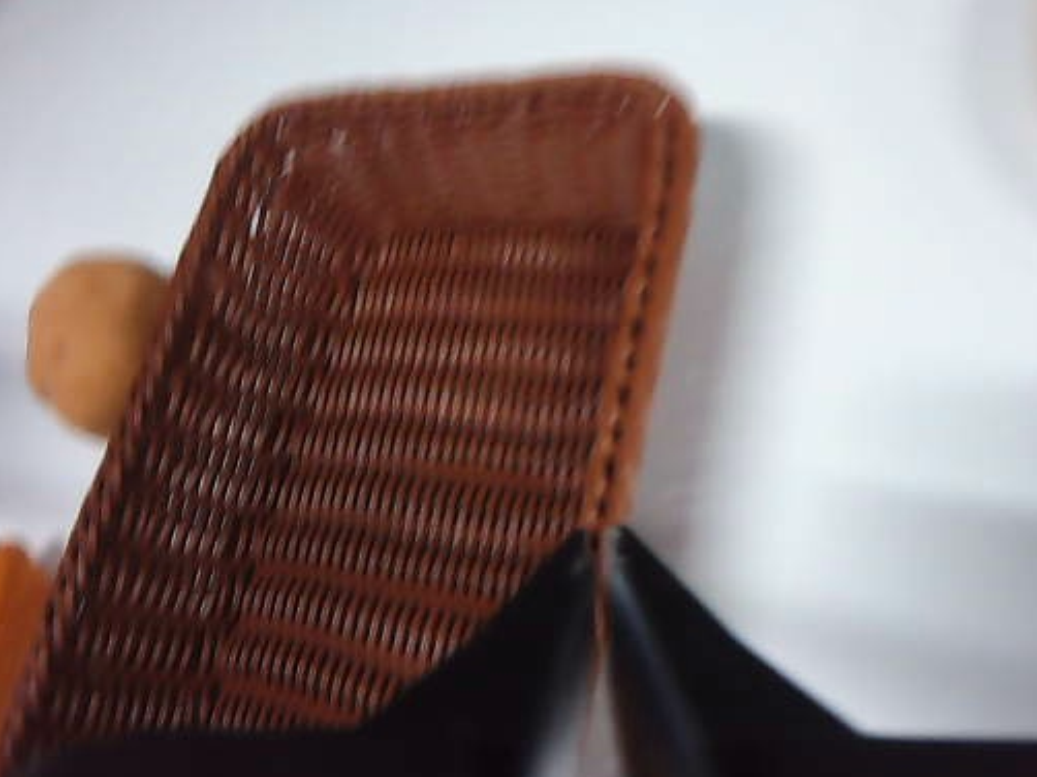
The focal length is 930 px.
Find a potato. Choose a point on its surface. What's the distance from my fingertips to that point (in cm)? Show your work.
Where the fingertips would meet: pixel (602, 553), depth ≈ 13.4 cm
Potato: pixel (98, 339), depth ≈ 34.7 cm
Ahead = object depth - fingertip depth = 34.7 - 13.4 = 21.3 cm
Right of the fingertips ≈ -18.7 cm
Down from the fingertips ≈ -3.8 cm
Distance = sqrt(ahead^2 + right^2 + down^2) = sqrt(21.3^2 + (-18.7)^2 + (-3.8)^2) = 28.6 cm
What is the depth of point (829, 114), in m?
0.348
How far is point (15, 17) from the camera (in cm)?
60.4
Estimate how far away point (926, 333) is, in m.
0.302
